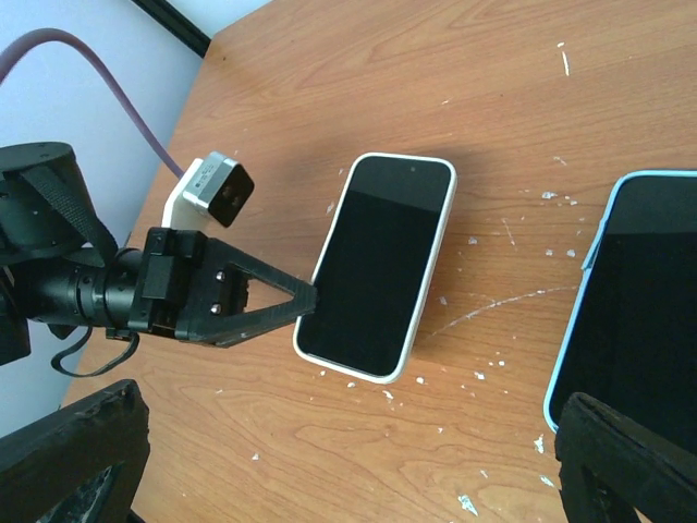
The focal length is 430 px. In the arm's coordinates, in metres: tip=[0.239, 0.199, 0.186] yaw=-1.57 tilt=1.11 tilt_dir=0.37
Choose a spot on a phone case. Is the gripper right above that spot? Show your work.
Phone case: pixel (328, 364)
Going straight down, the gripper lands at: (557, 453)
Offset right in the picture ~ -0.115 m
Offset up in the picture ~ 0.057 m
Picture right, in the arm's axes = (cos(yaw), sin(yaw)) = (cos(-1.57), sin(-1.57)) = (0.001, -1.000)
Picture up, in the arm's axes = (-sin(yaw), cos(yaw)) = (1.000, 0.001)
Move = offset right * picture right + offset up * picture up = -0.115 * (0.001, -1.000) + 0.057 * (1.000, 0.001) = (0.057, 0.115) m
Target = tip + move = (0.239, 0.199) + (0.057, 0.115) = (0.296, 0.314) m
Length of the move = sqrt(0.057**2 + 0.115**2) = 0.128 m
Lined up (within 0.02 m)? 0.128 >= 0.02, so no
